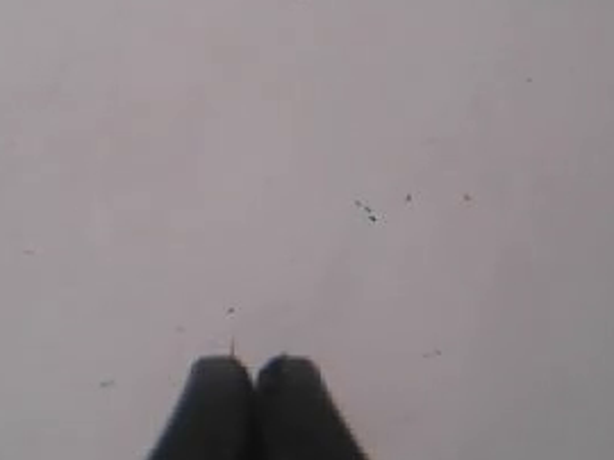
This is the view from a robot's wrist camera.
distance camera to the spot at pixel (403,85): 386 millimeters.
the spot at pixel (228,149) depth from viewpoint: 347 millimeters.
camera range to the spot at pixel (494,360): 321 millimeters.
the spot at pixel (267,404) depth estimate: 106 millimeters.
